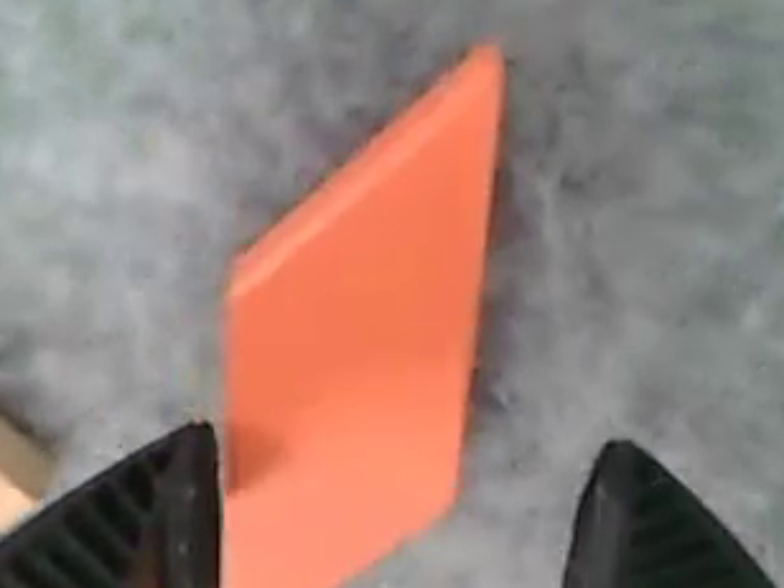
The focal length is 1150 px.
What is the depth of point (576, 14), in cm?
11.4
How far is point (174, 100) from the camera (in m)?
0.120
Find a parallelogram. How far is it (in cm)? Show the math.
Pixel: (365, 362)
Opposite edges: (225, 335), (475, 364)
Size in pixels = sqrt((475 - 225)^2 + (364 - 335)^2) = 252 px
Physical size: about 2.6 cm
Distance from the camera = focal length * physical size / size in pixels = 1150 * 2.6 / 252 = 11.9 cm
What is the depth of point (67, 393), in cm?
13.5
